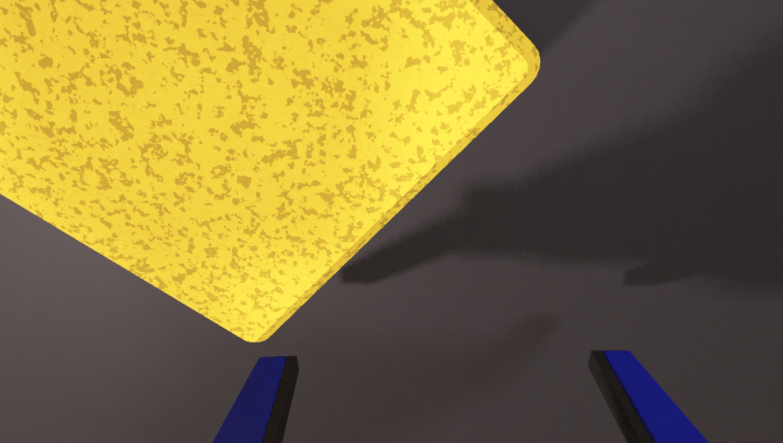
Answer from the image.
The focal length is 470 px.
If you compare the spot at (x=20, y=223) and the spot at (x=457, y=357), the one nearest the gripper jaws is the spot at (x=457, y=357).
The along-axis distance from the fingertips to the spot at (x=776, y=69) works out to 1.8 cm.
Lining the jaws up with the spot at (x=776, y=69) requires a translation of 6.7 cm right and 6.1 cm up.
